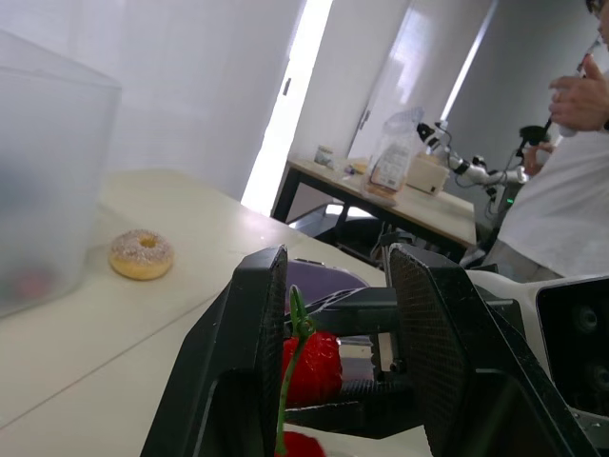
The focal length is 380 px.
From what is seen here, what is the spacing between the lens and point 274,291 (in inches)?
3.00

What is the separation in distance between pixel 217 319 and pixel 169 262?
0.450 m

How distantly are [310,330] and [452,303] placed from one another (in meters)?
0.052

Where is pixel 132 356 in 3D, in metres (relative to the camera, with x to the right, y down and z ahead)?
(-0.162, 0.120, 0.347)

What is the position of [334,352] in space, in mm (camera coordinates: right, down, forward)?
(8, 37, 110)

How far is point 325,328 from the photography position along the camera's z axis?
0.118m

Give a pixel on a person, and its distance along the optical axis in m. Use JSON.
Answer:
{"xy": [571, 190], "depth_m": 0.938}

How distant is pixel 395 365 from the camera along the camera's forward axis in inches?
5.11

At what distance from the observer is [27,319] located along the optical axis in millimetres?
347

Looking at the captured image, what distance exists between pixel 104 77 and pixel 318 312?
0.364m

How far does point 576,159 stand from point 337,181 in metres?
0.771

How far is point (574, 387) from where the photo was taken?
0.379 feet

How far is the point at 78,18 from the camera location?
2.274 ft

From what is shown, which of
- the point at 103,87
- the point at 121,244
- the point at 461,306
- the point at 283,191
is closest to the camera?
the point at 461,306

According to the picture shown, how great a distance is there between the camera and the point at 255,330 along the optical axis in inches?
2.46

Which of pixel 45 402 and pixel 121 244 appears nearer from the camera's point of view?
pixel 45 402

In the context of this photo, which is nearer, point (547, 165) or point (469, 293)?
point (469, 293)

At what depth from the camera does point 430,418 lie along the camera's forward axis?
0.234 feet
